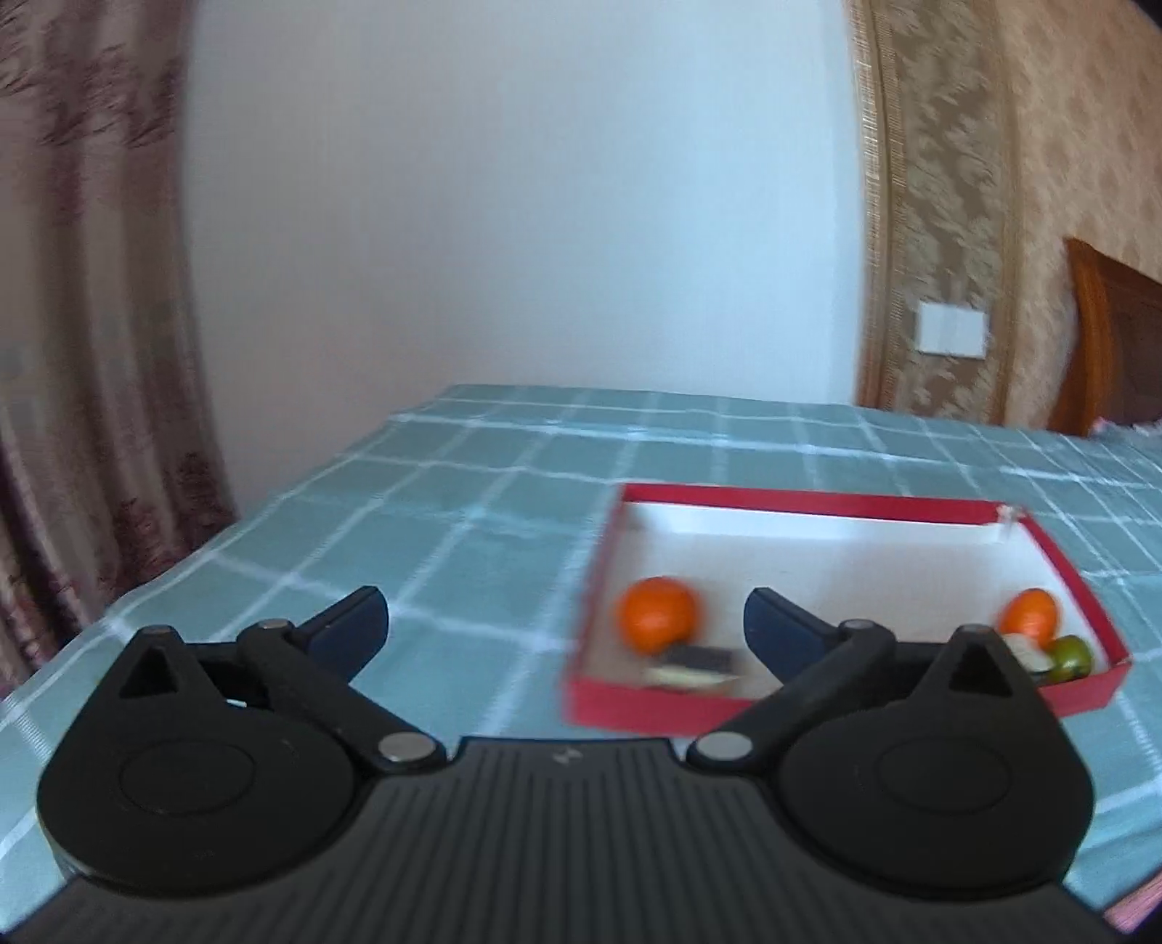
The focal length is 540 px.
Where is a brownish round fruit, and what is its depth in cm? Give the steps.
Location: (659, 608)
Edges: (621, 629), (696, 596)
Apparent size = √((696 - 621)² + (629 - 596)²) = 82 px
Actual size ≈ 3.9 cm
Distance from the camera = focal length · actual size / apparent size = 540 · 3.9 / 82 = 25.7 cm
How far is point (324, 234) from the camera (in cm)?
81.0
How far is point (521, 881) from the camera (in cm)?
4.0
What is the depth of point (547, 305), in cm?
86.6
